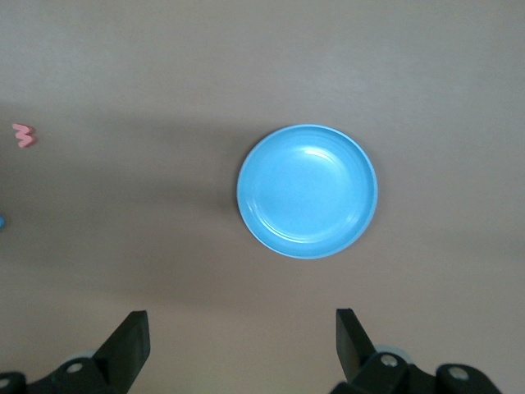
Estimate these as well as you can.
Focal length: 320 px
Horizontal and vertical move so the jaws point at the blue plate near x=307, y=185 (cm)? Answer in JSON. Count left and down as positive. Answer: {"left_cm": -7.6, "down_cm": -4.4}
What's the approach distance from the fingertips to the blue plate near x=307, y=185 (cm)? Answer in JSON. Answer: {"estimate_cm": 30.9}
